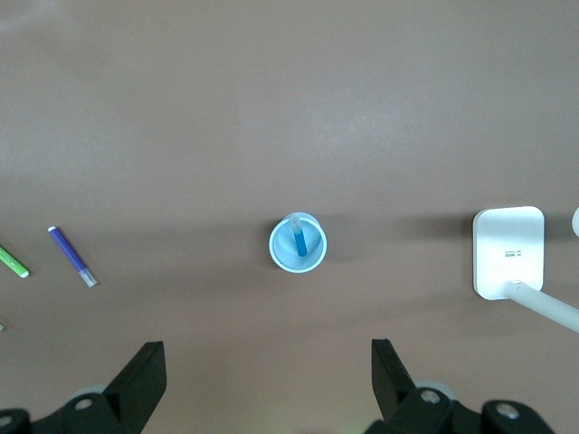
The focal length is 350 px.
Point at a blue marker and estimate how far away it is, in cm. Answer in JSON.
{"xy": [55, 232], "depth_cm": 64.7}
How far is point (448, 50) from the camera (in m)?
0.585
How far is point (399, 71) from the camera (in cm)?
59.2
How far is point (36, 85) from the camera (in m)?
0.616
